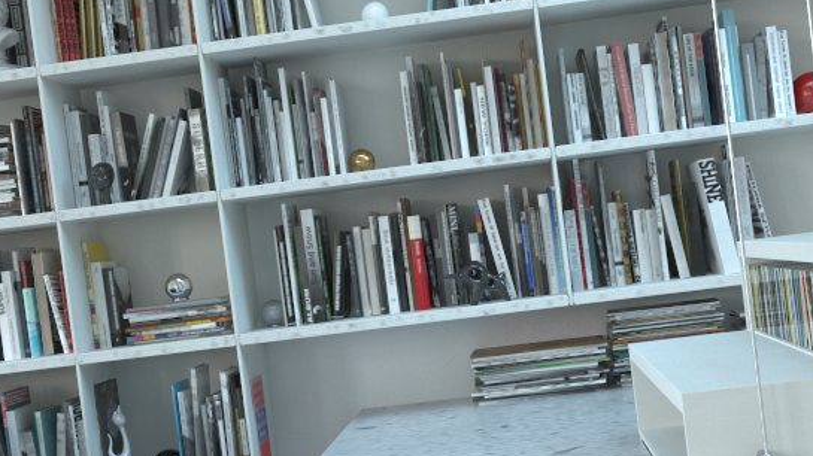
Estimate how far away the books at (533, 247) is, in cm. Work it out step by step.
Edges: (527, 187), (535, 295)
Physical span ≈ 28.6 cm
Span in pixels = √((535 − 527)² + (295 − 187)²) = 108 px
Focal length ≈ 1320 px
Depth = focal length × physical span / span in pixels = 1320 × 28.6 / 108 = 349.6 cm
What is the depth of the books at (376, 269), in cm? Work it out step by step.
Edges: (371, 213), (382, 314)
Physical span ≈ 26.7 cm
Span in pixels = √((382 − 371)² + (314 − 213)²) = 102 px
Depth = focal length × physical span / span in pixels = 1320 × 26.7 / 102 = 345.5 cm
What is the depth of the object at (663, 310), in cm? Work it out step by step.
Edges: (608, 317), (720, 305)
Physical span ≈ 29.4 cm
Span in pixels = √((720 − 608)² + (317 − 305)²) = 113 px
Depth = focal length × physical span / span in pixels = 1320 × 29.4 / 113 = 343.4 cm
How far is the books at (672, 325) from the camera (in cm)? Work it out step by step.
Edges: (606, 331), (723, 322)
Physical span ≈ 30.4 cm
Span in pixels = √((723 − 606)² + (331 − 322)²) = 117 px
Depth = focal length × physical span / span in pixels = 1320 × 30.4 / 117 = 343.0 cm
